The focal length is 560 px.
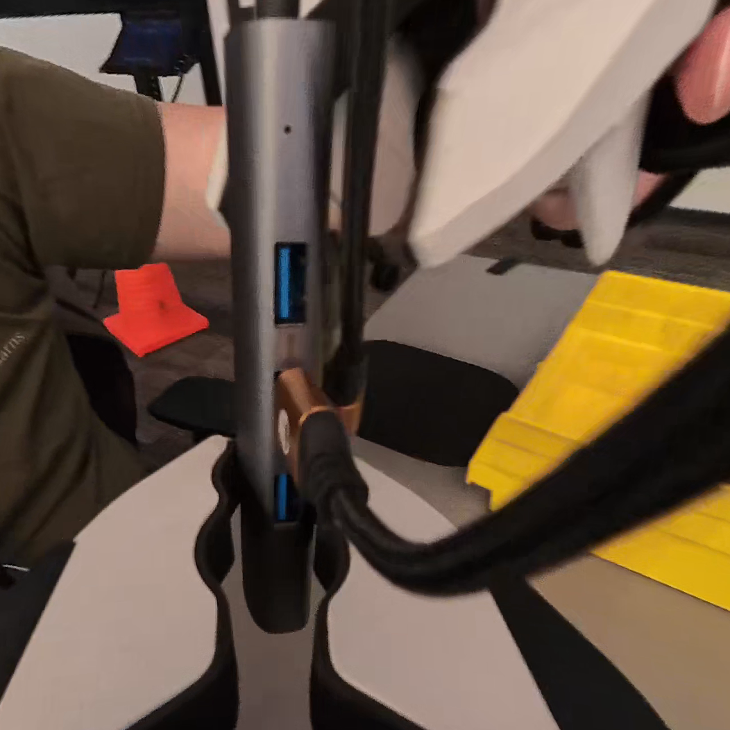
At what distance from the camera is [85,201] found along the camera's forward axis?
0.37 meters

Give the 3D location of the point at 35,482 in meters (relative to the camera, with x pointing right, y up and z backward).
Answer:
(-0.251, -0.091, -0.382)

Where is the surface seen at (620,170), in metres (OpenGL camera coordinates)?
(0.046, 0.033, -0.124)

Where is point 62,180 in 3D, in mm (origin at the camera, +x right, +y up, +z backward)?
(-196, 112, -361)

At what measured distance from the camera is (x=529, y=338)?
0.62 meters

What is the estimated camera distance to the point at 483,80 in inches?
3.54

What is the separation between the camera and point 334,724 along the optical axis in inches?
2.55

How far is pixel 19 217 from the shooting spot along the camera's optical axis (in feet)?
1.18

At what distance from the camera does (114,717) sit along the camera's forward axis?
0.06m

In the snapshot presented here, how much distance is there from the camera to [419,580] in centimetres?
6.3

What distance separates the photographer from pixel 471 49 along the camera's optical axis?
93 millimetres

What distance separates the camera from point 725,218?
2750 millimetres
